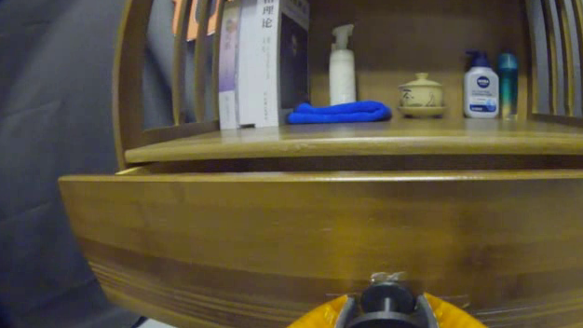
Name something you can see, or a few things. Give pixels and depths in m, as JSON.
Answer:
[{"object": "folded blue cloth", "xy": [339, 113], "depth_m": 0.410}, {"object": "countertop", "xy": [392, 140], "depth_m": 0.201}, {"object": "pump bottle", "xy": [342, 65], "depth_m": 0.489}, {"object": "small lidded ceramic cup", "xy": [422, 93], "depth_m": 0.428}, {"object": "round dark knob", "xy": [383, 324], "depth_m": 0.100}]

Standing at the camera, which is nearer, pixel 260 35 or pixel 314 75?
pixel 260 35

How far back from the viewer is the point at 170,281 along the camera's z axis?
0.649ft

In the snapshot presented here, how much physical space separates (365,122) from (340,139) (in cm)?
18.2

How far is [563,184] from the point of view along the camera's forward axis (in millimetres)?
107

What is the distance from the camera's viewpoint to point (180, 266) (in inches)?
7.48

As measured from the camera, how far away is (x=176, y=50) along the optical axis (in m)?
0.358

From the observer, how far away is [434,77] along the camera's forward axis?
0.487 m

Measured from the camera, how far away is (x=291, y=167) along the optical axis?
22.8 centimetres

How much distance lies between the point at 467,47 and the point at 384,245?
0.502 metres

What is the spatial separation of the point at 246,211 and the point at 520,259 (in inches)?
6.00

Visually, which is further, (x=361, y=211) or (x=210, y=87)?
(x=210, y=87)

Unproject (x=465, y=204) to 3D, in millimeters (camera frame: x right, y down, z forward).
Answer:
(81, 22, 126)

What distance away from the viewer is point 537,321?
0.121 metres

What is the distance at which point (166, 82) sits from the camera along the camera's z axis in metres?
1.073

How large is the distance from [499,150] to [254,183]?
16.1cm

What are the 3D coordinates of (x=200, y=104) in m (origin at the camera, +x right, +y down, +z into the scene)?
(-0.136, -0.097, 0.424)

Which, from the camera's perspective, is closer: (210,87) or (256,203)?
(256,203)
